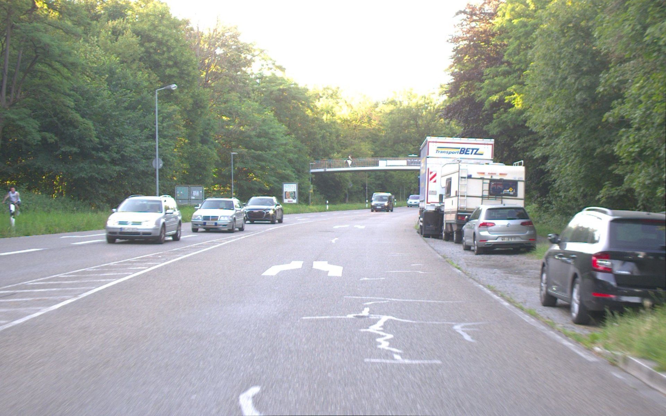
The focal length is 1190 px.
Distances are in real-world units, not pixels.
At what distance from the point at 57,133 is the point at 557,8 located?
2954 cm

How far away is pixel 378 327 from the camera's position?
13.9m

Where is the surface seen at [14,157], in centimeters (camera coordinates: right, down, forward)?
(-1815, -266, 6826)

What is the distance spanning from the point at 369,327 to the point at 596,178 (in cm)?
3183

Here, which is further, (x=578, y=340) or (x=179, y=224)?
(x=179, y=224)

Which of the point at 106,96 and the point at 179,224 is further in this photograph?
the point at 106,96

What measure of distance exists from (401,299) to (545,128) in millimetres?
32316

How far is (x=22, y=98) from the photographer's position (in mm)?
63627

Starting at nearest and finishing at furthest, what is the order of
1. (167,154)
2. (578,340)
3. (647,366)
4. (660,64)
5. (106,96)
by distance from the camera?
(647,366) → (578,340) → (660,64) → (106,96) → (167,154)

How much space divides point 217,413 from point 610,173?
37.3 meters

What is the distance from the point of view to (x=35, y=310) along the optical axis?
1547 cm

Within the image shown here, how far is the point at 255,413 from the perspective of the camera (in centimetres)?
835

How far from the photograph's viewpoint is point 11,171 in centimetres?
6777

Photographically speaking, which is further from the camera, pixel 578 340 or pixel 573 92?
pixel 573 92

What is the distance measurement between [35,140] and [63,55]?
10683mm

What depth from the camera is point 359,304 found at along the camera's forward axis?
16.9 metres

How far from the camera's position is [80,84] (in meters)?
67.5

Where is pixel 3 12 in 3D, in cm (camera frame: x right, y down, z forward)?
(-1868, -1085, 6785)

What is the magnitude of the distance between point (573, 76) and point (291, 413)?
3390cm

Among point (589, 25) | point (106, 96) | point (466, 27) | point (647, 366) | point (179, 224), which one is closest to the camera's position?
point (647, 366)

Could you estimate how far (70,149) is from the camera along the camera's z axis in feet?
221

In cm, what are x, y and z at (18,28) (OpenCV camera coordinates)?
(-1662, -928, 6318)

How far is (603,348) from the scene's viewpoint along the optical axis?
12.1m
